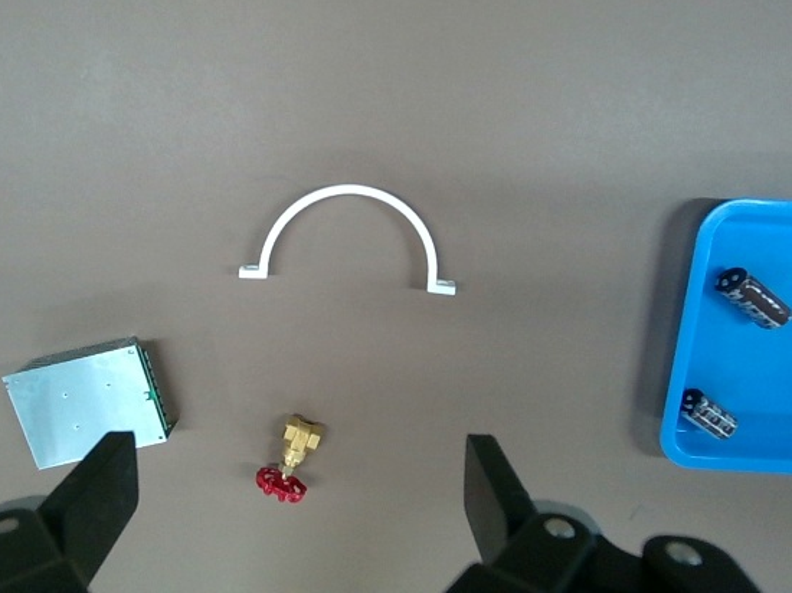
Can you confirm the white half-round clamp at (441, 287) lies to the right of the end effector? Yes.
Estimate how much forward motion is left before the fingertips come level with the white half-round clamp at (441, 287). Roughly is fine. Around 34 centimeters.
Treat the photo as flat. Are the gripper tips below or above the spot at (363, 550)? Above.
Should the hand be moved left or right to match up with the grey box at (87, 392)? Left.
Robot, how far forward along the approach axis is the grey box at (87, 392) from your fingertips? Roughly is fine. Around 34 centimeters.
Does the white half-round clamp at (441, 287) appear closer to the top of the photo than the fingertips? Yes.
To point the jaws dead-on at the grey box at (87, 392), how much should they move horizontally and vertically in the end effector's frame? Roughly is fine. Left 22 centimeters; down 10 centimeters.
